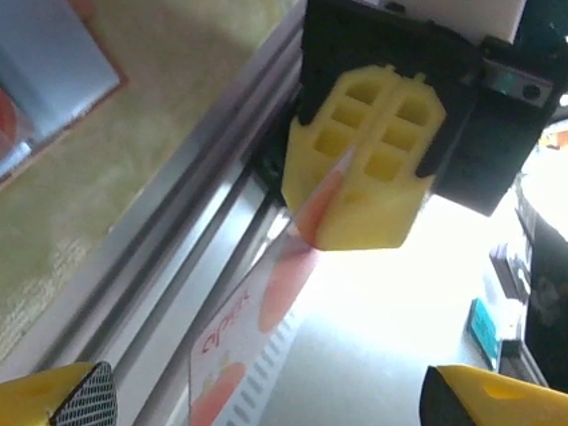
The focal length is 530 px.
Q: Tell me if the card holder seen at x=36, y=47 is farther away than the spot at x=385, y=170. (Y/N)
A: Y
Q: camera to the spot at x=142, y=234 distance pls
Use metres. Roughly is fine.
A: Depth: 0.32 metres.
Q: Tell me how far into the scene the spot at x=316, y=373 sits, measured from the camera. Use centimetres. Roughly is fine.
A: Roughly 43 centimetres from the viewpoint.
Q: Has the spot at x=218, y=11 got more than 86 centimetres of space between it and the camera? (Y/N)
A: N
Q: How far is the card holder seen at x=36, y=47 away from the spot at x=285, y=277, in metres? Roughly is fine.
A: Around 0.20 metres, point to point.
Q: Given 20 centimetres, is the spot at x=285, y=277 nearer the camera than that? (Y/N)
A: Y
